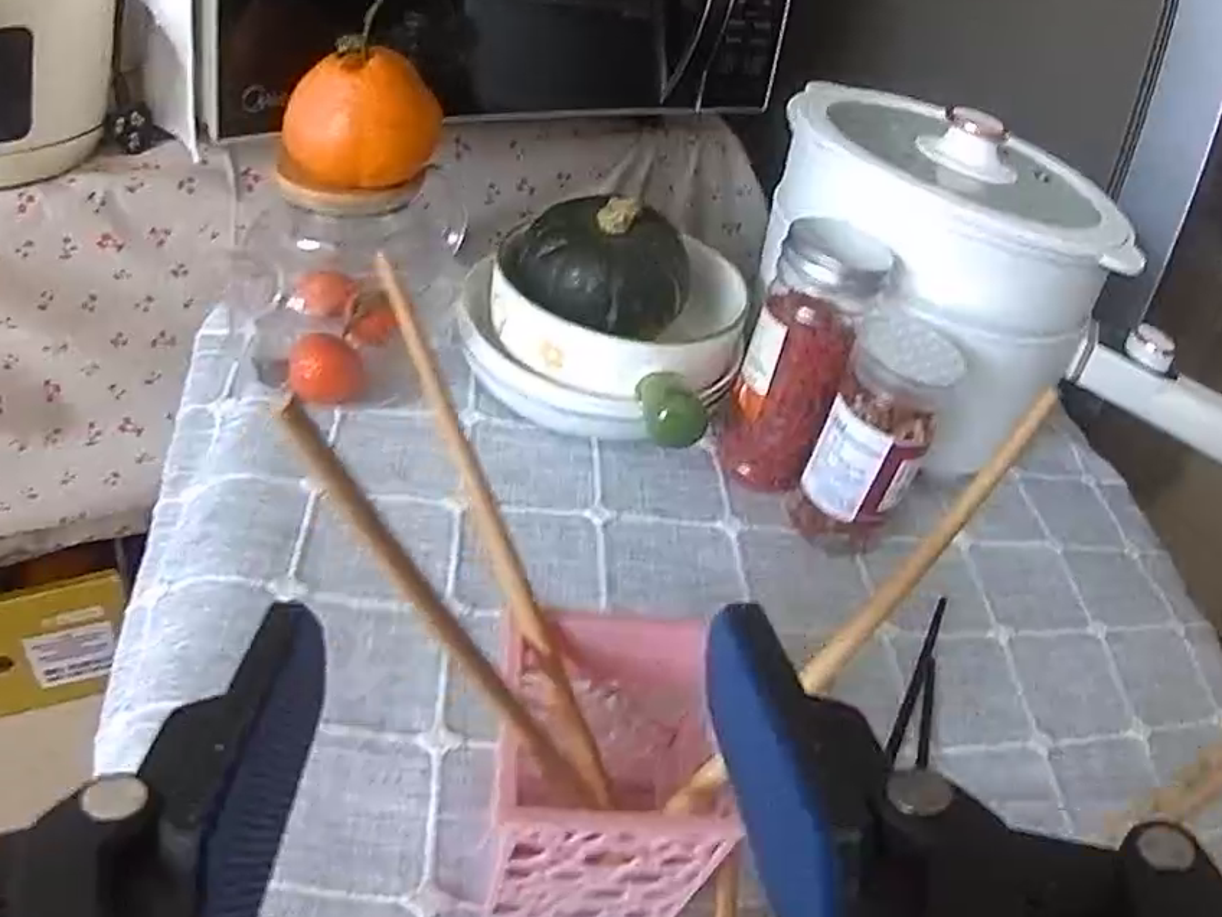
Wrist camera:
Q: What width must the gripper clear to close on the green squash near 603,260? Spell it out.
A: Ten centimetres
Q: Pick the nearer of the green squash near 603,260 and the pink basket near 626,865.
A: The pink basket
